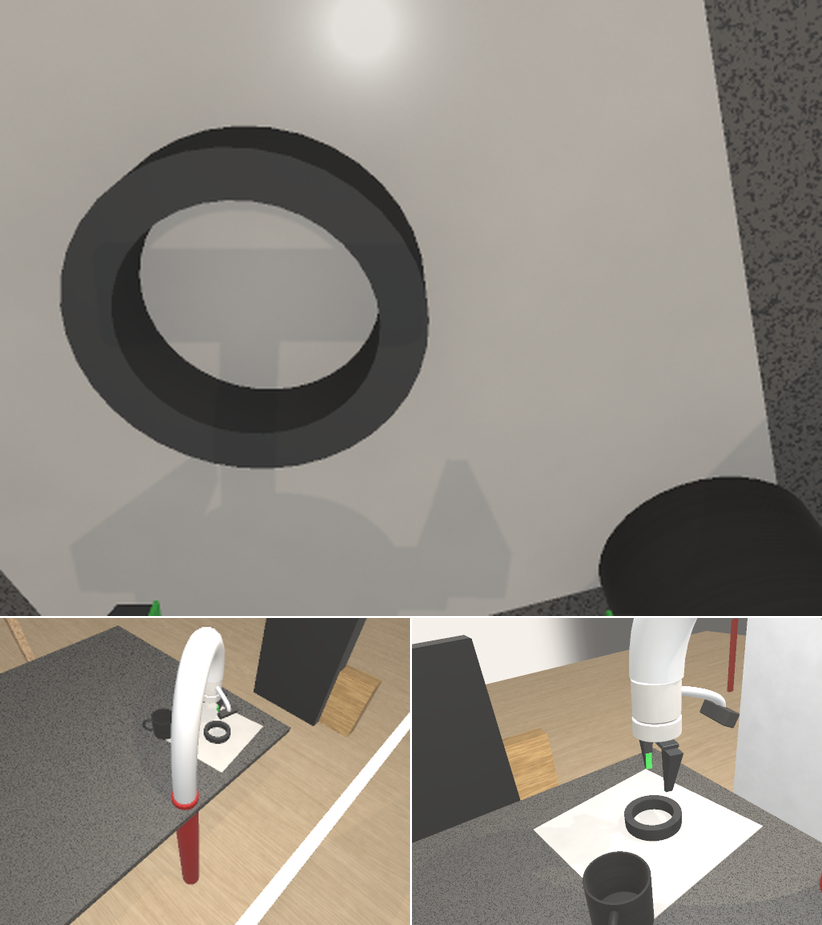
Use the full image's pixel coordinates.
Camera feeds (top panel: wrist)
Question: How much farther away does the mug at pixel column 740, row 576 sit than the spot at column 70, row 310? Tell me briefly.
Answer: That's about 0.031 metres.

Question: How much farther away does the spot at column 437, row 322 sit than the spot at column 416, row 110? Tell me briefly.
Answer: That's about 0.032 metres.

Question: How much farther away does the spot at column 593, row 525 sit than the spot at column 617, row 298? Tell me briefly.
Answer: That's about 0.046 metres.

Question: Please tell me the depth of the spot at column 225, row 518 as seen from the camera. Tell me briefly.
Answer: I'd estimate 0.258 metres.

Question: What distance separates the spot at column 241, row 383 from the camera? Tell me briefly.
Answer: Around 0.230 metres.

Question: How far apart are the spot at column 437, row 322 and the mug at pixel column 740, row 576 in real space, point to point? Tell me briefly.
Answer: It's about 0.125 metres.

